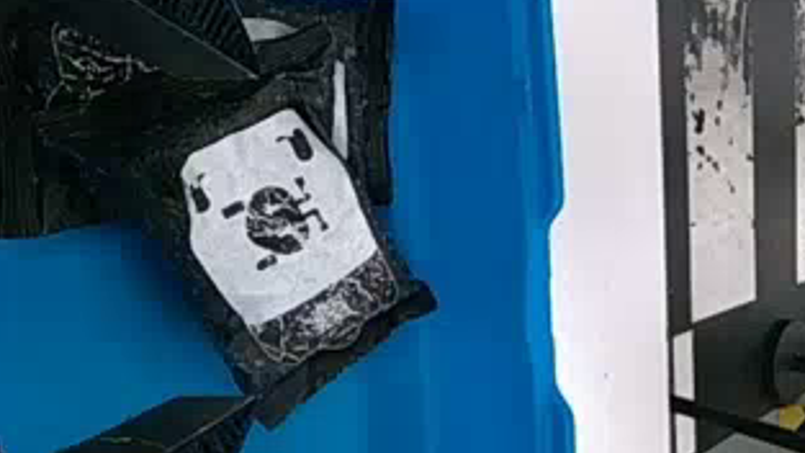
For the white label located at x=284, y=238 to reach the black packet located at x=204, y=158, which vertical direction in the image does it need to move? up
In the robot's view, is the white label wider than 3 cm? yes
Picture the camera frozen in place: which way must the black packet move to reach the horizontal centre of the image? right
